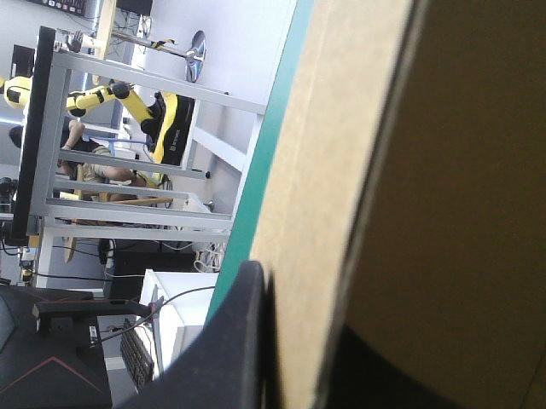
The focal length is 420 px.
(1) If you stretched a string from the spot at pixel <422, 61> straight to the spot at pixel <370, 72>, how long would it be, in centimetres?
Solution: 1.0 centimetres
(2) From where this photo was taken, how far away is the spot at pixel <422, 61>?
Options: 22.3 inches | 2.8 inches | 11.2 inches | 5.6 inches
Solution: 2.8 inches
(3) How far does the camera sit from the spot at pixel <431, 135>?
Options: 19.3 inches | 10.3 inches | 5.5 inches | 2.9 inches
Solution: 2.9 inches
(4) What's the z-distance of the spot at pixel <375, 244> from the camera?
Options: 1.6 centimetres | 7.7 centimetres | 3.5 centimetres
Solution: 7.7 centimetres
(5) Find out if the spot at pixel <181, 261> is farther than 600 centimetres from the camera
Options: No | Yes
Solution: No
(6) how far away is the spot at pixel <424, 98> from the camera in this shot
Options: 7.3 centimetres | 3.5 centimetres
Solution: 7.3 centimetres
